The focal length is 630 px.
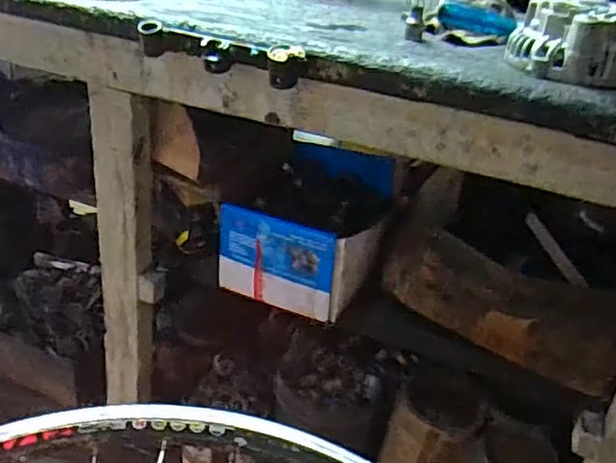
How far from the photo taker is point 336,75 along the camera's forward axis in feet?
2.221

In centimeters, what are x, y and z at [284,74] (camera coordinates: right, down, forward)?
(-2.5, -16.5, 66.4)

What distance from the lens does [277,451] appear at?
439 millimetres

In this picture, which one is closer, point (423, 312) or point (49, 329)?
point (423, 312)

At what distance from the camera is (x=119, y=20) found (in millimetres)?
748

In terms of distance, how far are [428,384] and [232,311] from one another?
15.56 inches

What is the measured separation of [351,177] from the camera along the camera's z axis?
101.6 centimetres

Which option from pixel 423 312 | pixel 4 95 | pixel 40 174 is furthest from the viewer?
pixel 4 95

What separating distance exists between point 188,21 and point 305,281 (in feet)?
1.196

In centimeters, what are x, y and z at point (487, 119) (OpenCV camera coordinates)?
(18.4, -11.5, 64.8)

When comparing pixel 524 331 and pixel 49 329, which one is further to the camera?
pixel 49 329

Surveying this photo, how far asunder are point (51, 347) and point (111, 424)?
2.455 ft

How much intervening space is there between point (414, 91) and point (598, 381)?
1.457 feet

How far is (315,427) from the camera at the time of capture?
3.316ft

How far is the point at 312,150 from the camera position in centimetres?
111.1

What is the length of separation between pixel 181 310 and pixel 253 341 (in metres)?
0.158

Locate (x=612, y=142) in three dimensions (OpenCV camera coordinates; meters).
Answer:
(0.292, -0.085, 0.607)

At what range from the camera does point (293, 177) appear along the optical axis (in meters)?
1.050

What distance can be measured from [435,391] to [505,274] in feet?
1.252

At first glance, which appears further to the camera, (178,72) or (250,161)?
(250,161)

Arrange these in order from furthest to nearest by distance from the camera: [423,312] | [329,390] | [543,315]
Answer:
[329,390] > [423,312] > [543,315]

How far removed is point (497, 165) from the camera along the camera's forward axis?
26.23 inches

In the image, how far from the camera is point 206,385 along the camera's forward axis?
100.1cm
